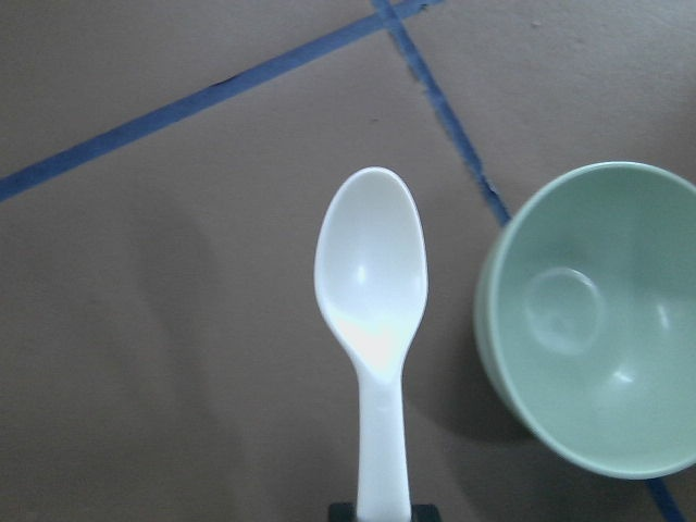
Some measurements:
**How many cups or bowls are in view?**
One

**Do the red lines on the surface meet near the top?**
They meet there, but they're blue, not red.

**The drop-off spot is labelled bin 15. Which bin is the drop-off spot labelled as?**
Bin 15

**how far is point column 617, row 72 from point column 149, row 325 in real life
I need it in millimeters.**
Approximately 300 mm

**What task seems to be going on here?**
The gripper seems to be moving a white spoon near a pale green cup.

**How far is the empty bowl located at column 595, row 317 located from the spoon located at column 371, row 291 in millimeters?**
Approximately 156 mm

